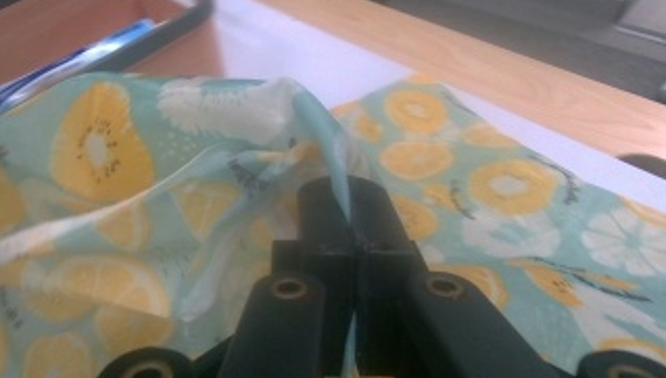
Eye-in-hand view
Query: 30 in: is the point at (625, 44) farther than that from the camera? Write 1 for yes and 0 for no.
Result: 1
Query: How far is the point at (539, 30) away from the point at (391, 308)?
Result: approx. 1658 mm
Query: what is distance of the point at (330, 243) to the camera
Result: approx. 82 mm
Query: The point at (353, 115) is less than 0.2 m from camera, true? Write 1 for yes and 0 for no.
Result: 0
